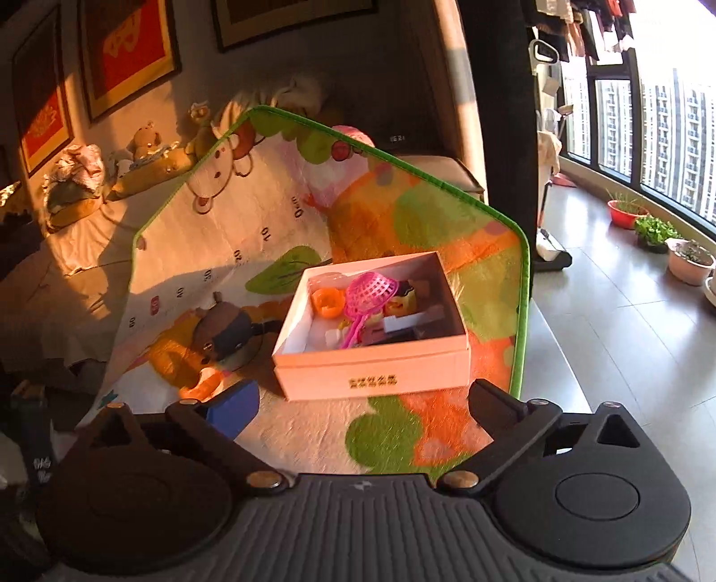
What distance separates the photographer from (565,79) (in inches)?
92.31

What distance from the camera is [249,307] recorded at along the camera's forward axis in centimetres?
54.4

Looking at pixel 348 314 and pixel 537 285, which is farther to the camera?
pixel 537 285

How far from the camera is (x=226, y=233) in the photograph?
0.73m

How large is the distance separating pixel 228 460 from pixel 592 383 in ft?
3.72

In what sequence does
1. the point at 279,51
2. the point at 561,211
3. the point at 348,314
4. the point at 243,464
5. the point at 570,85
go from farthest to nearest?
the point at 570,85, the point at 561,211, the point at 279,51, the point at 348,314, the point at 243,464

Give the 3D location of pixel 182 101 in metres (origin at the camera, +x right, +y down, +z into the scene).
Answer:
(-0.834, -0.927, 1.173)

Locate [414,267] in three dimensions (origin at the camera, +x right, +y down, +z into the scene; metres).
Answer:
(0.074, -0.049, 0.465)

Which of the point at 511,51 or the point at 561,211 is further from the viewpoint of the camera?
the point at 561,211

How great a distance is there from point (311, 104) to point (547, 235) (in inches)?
51.15

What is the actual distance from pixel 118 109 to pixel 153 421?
76.80 inches

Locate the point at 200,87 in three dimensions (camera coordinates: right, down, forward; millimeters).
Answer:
(-728, -963, 1138)

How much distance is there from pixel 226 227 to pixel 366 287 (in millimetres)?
472

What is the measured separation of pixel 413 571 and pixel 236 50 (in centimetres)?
160.1

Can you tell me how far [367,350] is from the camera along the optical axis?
1.013 feet

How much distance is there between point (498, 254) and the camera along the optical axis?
473 millimetres

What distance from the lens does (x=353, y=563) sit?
0.121ft

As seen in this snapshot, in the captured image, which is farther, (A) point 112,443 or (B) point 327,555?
(A) point 112,443

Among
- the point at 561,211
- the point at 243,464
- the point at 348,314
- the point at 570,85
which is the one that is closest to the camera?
the point at 243,464

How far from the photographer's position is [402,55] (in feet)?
3.30

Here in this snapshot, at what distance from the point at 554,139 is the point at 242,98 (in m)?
1.32

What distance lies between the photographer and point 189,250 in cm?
77.3

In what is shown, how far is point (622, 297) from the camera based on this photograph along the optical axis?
1154 millimetres
